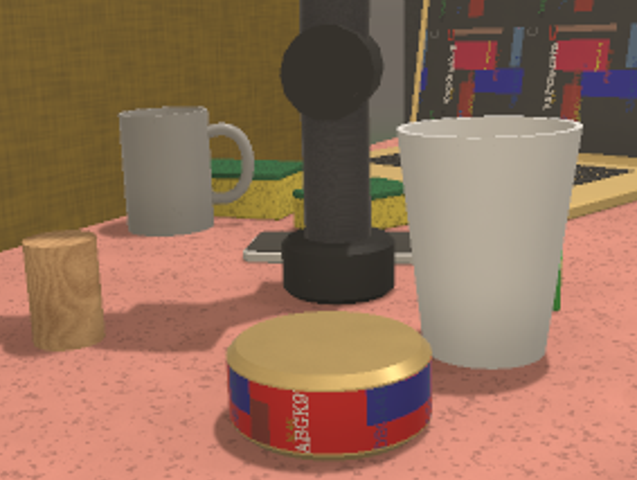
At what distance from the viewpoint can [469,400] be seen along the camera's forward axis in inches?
15.61

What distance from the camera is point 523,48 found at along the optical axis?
98.6cm

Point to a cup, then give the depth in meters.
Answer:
(487,233), 0.407 meters

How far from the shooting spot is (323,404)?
333 mm

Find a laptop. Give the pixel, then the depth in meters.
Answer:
(577,52), 0.938 meters

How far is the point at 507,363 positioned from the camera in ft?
1.411

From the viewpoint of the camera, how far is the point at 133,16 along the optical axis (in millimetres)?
967

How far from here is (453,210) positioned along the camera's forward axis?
1.342ft

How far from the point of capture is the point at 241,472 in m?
0.335

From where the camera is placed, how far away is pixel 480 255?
0.412 meters

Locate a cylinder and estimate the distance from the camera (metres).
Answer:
[64,289], 0.458 metres

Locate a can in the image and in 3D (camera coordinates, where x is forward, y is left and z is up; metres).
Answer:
(329, 384), at (0.333, -0.004, -0.054)
